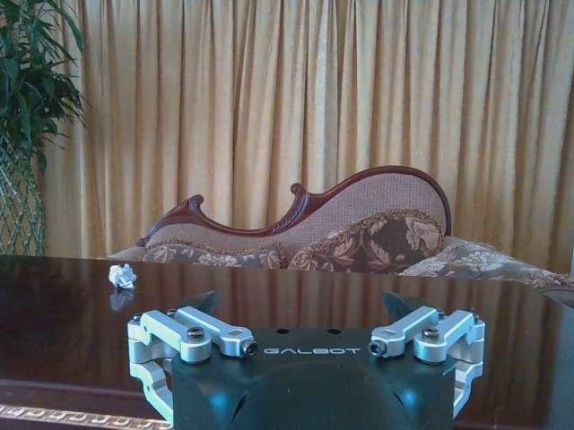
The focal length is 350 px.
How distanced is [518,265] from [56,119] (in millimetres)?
2473

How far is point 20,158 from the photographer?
6.312ft

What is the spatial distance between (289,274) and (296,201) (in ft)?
4.147

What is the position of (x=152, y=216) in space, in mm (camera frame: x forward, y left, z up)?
(2562, 957, 4)

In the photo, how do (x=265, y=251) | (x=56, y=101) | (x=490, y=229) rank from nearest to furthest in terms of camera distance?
(x=265, y=251)
(x=56, y=101)
(x=490, y=229)

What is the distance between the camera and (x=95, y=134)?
252.7 centimetres

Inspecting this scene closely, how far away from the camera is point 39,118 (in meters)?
1.919

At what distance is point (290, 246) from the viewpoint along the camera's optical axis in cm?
181.8

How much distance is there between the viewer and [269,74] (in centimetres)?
236.8

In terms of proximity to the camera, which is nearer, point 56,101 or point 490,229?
point 56,101

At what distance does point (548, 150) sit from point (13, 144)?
10.599ft

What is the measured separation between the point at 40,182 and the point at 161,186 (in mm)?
926

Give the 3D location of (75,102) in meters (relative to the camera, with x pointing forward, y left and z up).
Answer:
(2.073, 1.234, 0.683)

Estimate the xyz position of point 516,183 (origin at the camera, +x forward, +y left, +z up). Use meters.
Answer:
(2.268, -1.519, 0.220)

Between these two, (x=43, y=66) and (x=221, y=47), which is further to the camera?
(x=221, y=47)

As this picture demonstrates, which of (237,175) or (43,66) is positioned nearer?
(43,66)

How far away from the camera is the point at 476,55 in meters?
2.271

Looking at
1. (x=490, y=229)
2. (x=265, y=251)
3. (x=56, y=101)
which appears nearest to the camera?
(x=265, y=251)

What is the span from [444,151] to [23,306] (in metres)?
2.405

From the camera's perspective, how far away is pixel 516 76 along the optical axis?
7.327ft

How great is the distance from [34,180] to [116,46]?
3.660ft

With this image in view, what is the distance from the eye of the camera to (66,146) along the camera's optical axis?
8.348 ft

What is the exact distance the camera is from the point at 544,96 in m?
2.275
